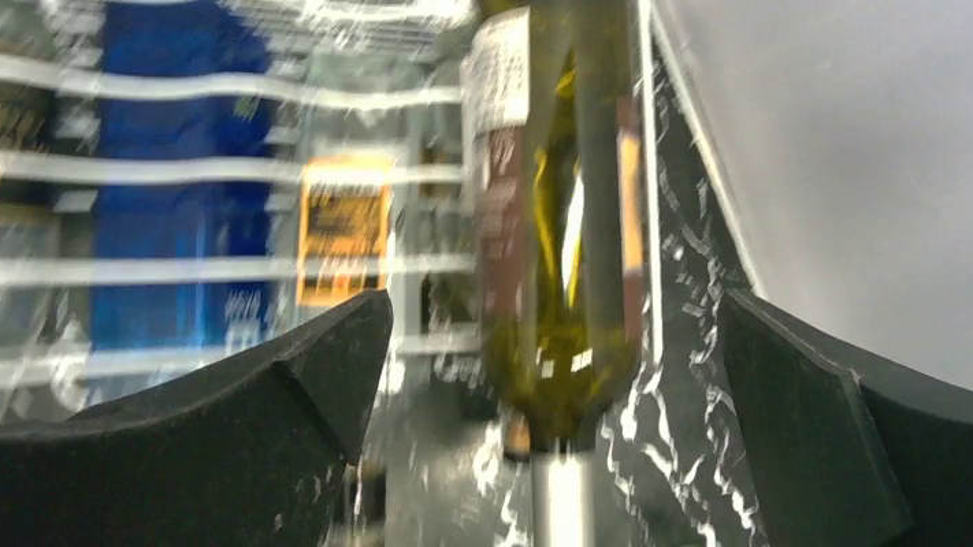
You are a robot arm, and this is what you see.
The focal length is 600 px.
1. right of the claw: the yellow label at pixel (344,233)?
no
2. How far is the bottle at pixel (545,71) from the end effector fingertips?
12.6cm
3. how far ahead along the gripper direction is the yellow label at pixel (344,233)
11.4cm
